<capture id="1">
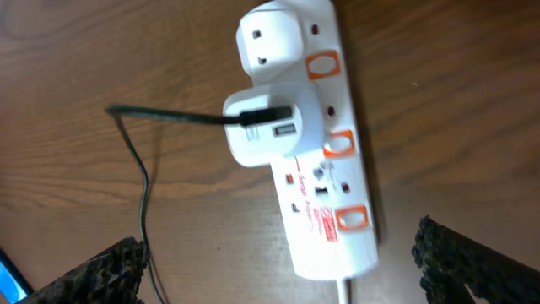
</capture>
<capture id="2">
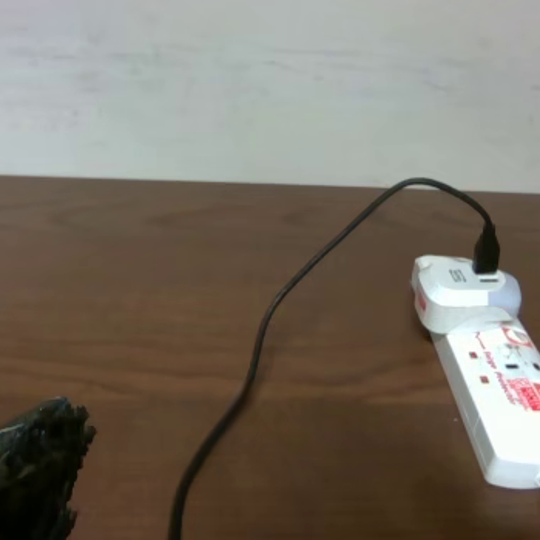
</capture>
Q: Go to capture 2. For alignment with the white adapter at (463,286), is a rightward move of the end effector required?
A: Yes
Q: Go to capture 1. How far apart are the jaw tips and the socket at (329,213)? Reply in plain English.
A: approx 4.4 inches
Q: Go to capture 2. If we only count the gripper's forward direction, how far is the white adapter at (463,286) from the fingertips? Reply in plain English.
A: Approximately 9.1 inches.
